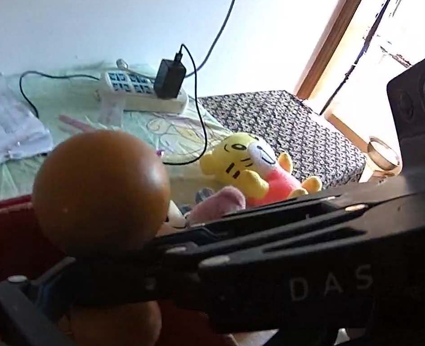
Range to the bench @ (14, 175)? about 15.0 in
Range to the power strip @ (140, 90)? about 23.6 in
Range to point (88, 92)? about 23.1 in
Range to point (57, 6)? about 20.0 in
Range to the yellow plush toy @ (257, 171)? about 18.8 in
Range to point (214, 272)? about 2.9 in
